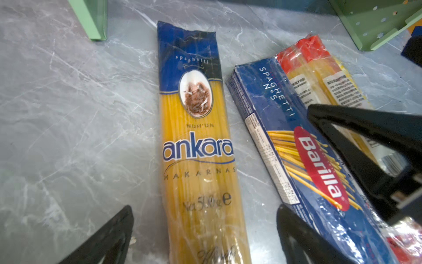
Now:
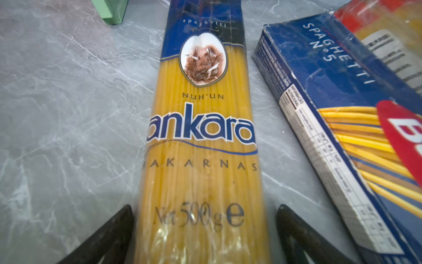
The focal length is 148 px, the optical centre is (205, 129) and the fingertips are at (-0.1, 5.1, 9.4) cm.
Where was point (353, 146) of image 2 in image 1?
[282, 152]
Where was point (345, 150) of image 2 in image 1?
[279, 155]
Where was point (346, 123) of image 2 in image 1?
[280, 140]
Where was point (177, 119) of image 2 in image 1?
[186, 144]
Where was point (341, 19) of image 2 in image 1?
[281, 61]
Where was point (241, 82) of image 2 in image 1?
[222, 112]
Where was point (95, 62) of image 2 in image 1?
[89, 83]
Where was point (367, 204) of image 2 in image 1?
[287, 182]
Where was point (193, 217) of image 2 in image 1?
[205, 204]
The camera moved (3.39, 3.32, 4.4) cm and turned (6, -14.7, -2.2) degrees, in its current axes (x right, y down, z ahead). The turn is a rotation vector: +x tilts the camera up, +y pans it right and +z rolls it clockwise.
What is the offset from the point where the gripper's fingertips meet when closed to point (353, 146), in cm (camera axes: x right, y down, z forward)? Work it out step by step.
Match in image 1: (282, 152)
Lens distortion: small
Corrected for the turn = (282, 152) rotated by (-6, 14.7, 2.2) degrees = (341, 179)
Shift in y = 179 - 146 = 33 px
Pixels from centre = 179 - 129 = 50 px
Depth = (focal length × move down - pixels from centre × move ahead) / shift = (148 × 3.32 - 50 × 4.4) / 33 = (491.36 - 220) / 33 = 271.36 / 33 = 8.2 cm
Right of the camera = (x - centre x) × depth / focal length = (353 - 205) × 8.2 / 148 = 8.2 cm
Down from the camera = (y - centre y) × depth / focal length = (146 - 129) × 8.2 / 148 = 0.9 cm
Offset = (right, down, depth) - fingertips = (8.2, 0.9, 8.2) - (-0.1, 5.1, 9.4) = (8.3, -4.2, -1.2) cm
Is that point where the fingertips would close? no
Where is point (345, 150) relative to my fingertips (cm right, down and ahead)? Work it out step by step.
Match in image 1: (279, 155)
Lens distortion: small
Corrected for the turn = (279, 155) rotated by (-6, 14.7, 2.2) degrees = (336, 182)
Shift in y = 182 - 150 = 32 px
Pixels from centre = 182 - 129 = 53 px
Depth = (focal length × move down - pixels from centre × move ahead) / shift = (148 × 3.32 - 53 × 4.4) / 32 = (491.36 - 233.2) / 32 = 258.16 / 32 = 8.1 cm
Right of the camera = (x - centre x) × depth / focal length = (345 - 205) × 8.1 / 148 = 7.7 cm
Down from the camera = (y - centre y) × depth / focal length = (150 - 129) × 8.1 / 148 = 1.1 cm
Offset = (right, down, depth) - fingertips = (7.7, 1.1, 8.1) - (-0.1, 5.1, 9.4) = (7.8, -4.0, -1.3) cm
Is that point where the fingertips would close? no
